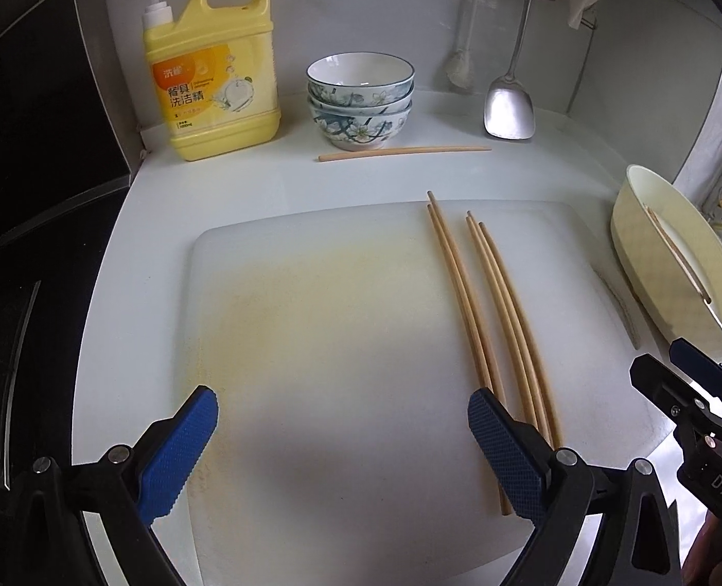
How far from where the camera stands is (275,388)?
0.564 ft

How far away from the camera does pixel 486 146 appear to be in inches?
15.04

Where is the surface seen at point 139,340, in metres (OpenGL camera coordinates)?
(-0.166, -0.035, -0.193)

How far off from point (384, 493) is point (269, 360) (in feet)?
0.336

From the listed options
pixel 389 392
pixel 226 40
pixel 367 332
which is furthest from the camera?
pixel 226 40

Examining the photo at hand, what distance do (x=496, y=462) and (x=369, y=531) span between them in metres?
0.092

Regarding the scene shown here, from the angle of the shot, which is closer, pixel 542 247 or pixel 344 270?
pixel 344 270

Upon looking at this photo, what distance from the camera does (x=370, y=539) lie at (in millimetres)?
127

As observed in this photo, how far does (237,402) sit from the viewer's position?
0.165 meters

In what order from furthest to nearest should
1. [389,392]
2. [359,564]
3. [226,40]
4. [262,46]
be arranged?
[262,46] > [226,40] > [389,392] > [359,564]

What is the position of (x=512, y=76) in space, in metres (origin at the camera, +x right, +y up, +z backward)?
(0.225, 0.315, -0.341)

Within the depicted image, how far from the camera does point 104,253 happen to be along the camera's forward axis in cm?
24.1

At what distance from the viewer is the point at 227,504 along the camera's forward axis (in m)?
0.131

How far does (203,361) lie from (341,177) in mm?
224

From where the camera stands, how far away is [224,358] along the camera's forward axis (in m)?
0.180

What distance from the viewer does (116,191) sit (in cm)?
29.8

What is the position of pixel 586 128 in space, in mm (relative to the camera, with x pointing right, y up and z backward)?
(441, 318, -431)

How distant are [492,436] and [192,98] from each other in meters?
0.378

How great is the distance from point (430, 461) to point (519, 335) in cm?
10.3

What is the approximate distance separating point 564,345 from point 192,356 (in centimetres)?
26.1

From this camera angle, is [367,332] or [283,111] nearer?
[367,332]

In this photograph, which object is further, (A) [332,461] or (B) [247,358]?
(B) [247,358]

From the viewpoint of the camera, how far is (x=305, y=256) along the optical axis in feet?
0.749
